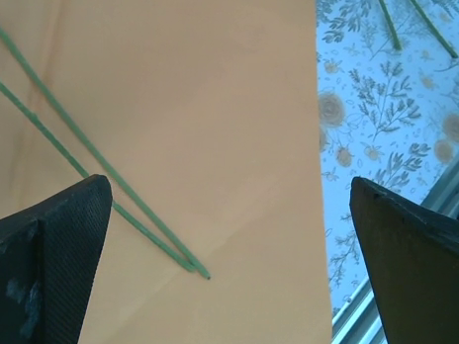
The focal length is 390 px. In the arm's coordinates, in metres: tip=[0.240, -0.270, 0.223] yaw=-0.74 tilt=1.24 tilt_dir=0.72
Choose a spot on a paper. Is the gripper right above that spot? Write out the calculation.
Paper: pixel (162, 11)
Spot straight below the gripper: (158, 235)
Error right in the picture ≈ -0.012 m
Error up in the picture ≈ 0.225 m
Picture right, in the arm's axes = (cos(yaw), sin(yaw)) = (cos(-0.74), sin(-0.74)) = (0.738, -0.674)
Picture up, in the arm's axes = (-sin(yaw), cos(yaw)) = (0.674, 0.738)
Move = error right * picture right + error up * picture up = -0.012 * (0.738, -0.674) + 0.225 * (0.674, 0.738) = (0.143, 0.174) m
New position = tip + move = (0.240, -0.270) + (0.143, 0.174) = (0.383, -0.096) m
Length of the move = sqrt(0.143^2 + 0.174^2) = 0.225 m
Lined up (within 0.02 m)? 0.225 >= 0.02, so no
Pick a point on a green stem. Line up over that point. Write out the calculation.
Green stem: pixel (393, 30)
Spot straight below the gripper: (158, 235)
Error right in the picture ≈ 0.275 m
Error up in the picture ≈ 0.261 m
Picture right, in the arm's axes = (cos(yaw), sin(yaw)) = (cos(-0.74), sin(-0.74)) = (0.738, -0.674)
Picture up, in the arm's axes = (-sin(yaw), cos(yaw)) = (0.674, 0.738)
Move = error right * picture right + error up * picture up = 0.275 * (0.738, -0.674) + 0.261 * (0.674, 0.738) = (0.379, 0.007) m
New position = tip + move = (0.240, -0.270) + (0.379, 0.007) = (0.619, -0.263) m
Length of the move = sqrt(0.379^2 + 0.007^2) = 0.379 m
Lined up to begin with (within 0.02 m)? 0.379 >= 0.02, so no
